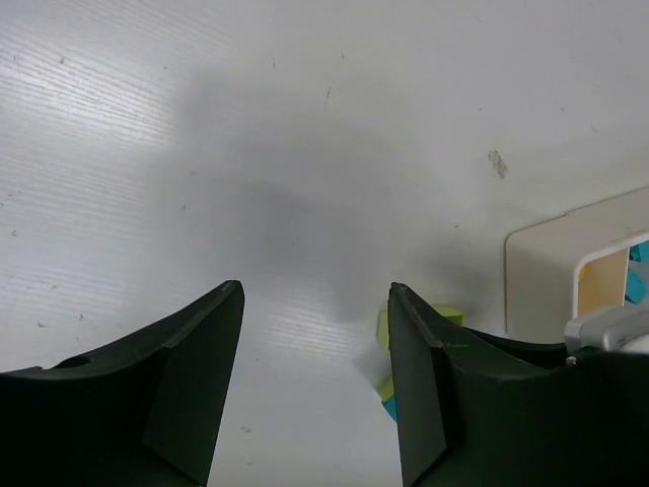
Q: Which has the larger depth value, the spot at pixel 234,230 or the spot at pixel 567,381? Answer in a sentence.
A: Between the spot at pixel 567,381 and the spot at pixel 234,230, the one that lies farther from the camera is the spot at pixel 234,230.
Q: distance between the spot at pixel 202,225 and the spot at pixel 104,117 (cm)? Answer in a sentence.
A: The real-world distance between the spot at pixel 202,225 and the spot at pixel 104,117 is approximately 9.5 centimeters.
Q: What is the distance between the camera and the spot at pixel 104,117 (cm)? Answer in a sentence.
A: The spot at pixel 104,117 is at a depth of 25.9 centimeters.
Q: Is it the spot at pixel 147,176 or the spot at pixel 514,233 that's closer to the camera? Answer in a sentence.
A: For the spot at pixel 147,176 versus the spot at pixel 514,233, closer to the camera is the spot at pixel 147,176.
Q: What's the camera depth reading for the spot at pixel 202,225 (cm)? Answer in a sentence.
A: The camera is separated from the spot at pixel 202,225 by 29.8 centimeters.
